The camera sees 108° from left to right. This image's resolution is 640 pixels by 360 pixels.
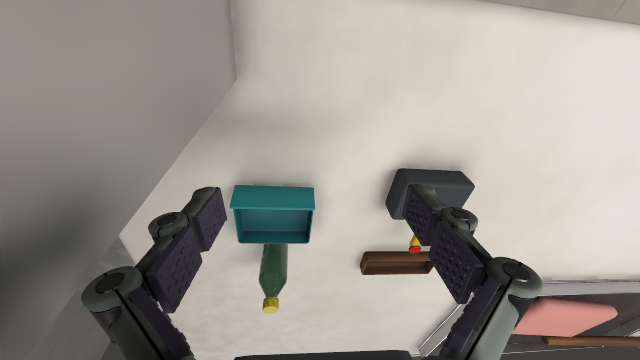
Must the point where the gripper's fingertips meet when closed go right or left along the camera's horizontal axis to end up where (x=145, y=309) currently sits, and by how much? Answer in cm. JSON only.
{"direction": "left", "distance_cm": 4.8}

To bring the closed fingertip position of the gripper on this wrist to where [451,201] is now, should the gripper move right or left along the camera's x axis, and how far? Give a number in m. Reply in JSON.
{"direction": "right", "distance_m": 0.237}

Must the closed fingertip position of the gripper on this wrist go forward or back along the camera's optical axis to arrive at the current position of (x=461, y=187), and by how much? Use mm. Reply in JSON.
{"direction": "forward", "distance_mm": 261}

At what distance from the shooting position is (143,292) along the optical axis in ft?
0.240

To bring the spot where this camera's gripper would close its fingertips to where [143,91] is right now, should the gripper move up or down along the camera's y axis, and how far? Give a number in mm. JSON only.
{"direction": "up", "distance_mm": 57}

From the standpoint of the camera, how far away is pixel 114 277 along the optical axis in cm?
7.6

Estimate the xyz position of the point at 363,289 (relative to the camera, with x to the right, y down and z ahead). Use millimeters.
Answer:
(126, 317, 679)

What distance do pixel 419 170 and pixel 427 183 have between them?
0.036 m

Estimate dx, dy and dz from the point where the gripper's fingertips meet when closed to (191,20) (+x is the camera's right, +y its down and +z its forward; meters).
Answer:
(-0.090, -0.127, 0.029)

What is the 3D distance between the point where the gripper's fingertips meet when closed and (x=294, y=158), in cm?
26.4

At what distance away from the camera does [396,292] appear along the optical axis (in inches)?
27.82

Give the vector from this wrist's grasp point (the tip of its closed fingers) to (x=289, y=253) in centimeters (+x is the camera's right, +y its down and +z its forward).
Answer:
(-6.9, 16.0, 41.0)

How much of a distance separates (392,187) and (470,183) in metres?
0.129

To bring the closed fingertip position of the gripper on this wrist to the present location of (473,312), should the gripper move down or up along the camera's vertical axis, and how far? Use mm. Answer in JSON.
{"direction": "down", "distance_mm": 26}

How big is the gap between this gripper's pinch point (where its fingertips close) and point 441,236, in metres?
0.068

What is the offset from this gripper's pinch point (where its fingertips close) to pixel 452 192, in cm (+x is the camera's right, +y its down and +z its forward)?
(23.1, 0.9, 26.5)

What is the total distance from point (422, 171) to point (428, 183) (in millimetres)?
34

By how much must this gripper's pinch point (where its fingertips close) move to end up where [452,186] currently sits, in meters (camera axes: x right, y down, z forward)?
(0.227, -0.001, 0.258)

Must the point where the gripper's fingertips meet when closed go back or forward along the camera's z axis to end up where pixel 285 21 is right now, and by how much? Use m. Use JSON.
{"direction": "forward", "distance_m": 0.141}

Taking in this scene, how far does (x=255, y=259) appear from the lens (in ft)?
1.814
